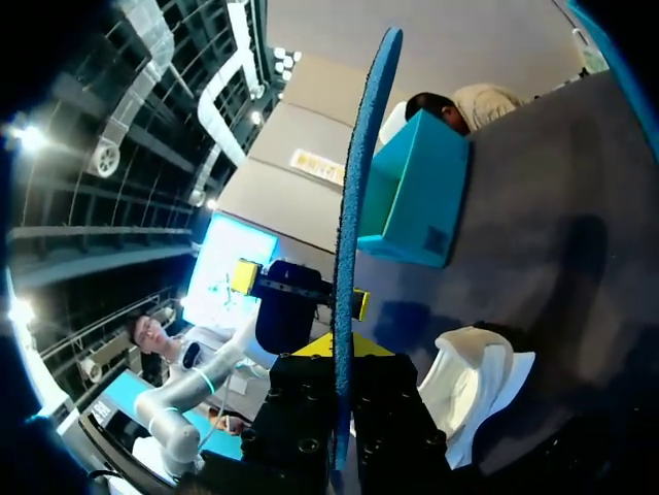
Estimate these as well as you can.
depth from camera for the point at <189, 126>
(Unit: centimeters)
About 338.9 centimeters
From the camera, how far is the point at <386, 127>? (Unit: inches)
About 56.5 inches
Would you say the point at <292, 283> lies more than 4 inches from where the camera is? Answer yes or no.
Yes
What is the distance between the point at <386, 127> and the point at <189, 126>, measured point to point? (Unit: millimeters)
About 4755 millimeters
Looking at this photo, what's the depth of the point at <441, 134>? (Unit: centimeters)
About 36.8 centimeters
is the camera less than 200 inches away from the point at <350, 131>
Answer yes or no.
Yes
